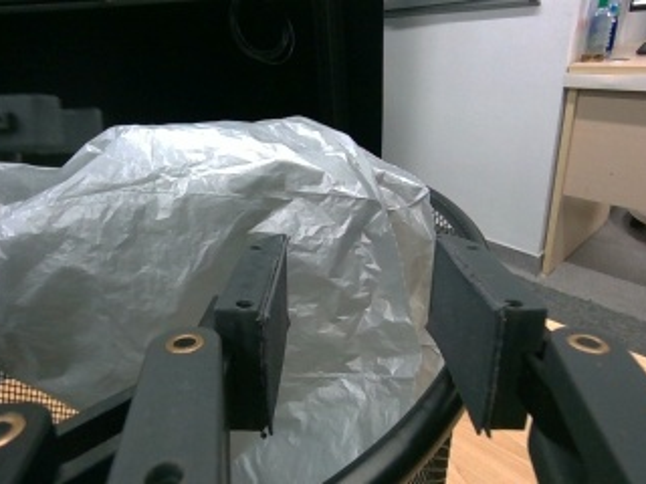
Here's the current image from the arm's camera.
How far from the camera would you say the bag at (178, 232) is in m? Digits only.
=> 0.16
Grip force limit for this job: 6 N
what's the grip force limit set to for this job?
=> The grip force limit is 6 N.
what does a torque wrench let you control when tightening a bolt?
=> How much torque is applied
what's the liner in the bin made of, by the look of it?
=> Thin translucent plastic
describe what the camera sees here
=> A two-jaw gripper is held over a round black mesh bin with a translucent plastic liner, in a room with a pale desk and a white wall.
Is the spot at pixel (101, 337) out past 0.3 metres from the camera? True or false?
=> false
The spot at pixel (420, 75) — depth in m? Digits only.
=> 1.66
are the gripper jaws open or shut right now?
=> Open
